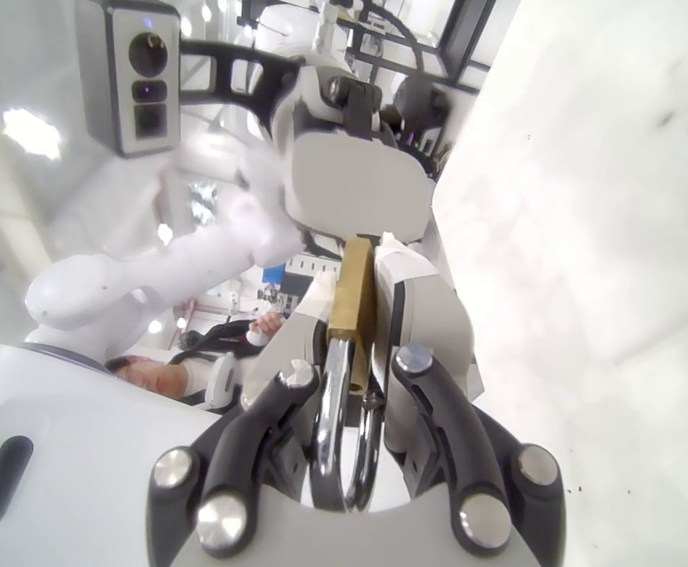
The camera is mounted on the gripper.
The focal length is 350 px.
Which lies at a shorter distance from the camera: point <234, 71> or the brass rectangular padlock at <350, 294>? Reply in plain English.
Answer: Looks like the brass rectangular padlock at <350, 294>.
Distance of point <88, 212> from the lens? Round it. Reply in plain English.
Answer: I'd estimate 4.24 m.
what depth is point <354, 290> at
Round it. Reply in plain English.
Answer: It's about 0.10 m away.
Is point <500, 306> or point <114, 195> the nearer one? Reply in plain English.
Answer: It looks like point <500, 306> is nearer.
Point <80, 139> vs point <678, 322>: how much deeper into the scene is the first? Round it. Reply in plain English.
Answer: 3.95 m behind.
